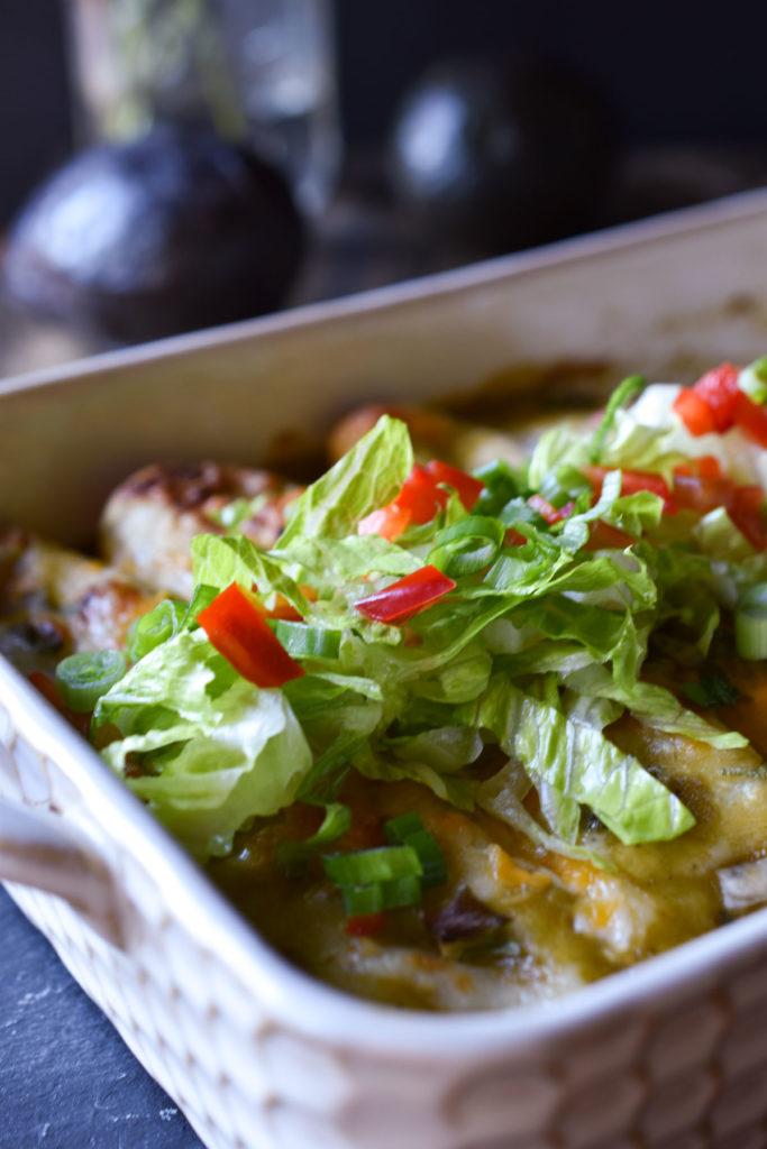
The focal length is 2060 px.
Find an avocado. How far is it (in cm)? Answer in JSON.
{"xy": [501, 153], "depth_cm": 78.3}
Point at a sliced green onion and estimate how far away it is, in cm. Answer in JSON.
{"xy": [372, 865], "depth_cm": 37.3}
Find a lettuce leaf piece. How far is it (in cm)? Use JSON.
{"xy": [581, 764], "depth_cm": 39.0}
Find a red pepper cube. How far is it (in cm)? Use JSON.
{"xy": [247, 639], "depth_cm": 39.0}
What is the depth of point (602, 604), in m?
0.413
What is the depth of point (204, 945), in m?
0.329
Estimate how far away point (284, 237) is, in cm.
72.7
